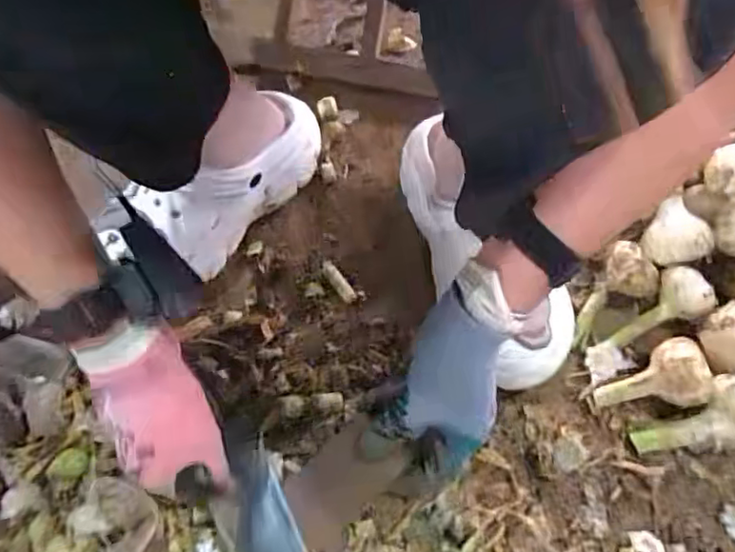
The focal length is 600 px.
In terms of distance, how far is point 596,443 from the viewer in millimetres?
505

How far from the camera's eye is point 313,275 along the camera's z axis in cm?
57.9

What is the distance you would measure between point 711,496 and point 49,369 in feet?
1.825

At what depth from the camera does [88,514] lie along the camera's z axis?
0.446 metres

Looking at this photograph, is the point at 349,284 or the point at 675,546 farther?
the point at 349,284

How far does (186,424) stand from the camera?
1.336 feet

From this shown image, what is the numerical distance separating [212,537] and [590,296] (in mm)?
379

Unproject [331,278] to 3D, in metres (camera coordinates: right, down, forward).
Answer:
(-0.034, 0.002, 0.579)

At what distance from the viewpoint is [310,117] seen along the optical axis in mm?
608

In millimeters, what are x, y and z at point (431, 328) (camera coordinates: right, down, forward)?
(44, 36, 410)

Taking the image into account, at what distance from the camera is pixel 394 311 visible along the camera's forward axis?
1.837 feet

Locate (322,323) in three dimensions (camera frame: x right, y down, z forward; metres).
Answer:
(-0.040, 0.042, 0.552)

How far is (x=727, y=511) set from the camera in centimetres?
47.5

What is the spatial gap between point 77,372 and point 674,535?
1.654ft

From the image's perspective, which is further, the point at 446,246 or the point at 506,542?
the point at 446,246

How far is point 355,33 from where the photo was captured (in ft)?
2.305

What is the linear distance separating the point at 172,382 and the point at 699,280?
0.440 meters

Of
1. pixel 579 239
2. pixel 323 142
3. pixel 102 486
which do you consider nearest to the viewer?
pixel 579 239

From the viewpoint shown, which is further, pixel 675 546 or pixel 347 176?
pixel 347 176

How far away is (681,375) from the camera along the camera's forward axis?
480 millimetres

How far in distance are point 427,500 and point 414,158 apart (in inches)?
12.23

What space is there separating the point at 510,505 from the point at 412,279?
21.8 cm

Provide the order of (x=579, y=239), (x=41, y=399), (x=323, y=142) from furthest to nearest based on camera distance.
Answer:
(x=323, y=142) > (x=41, y=399) > (x=579, y=239)
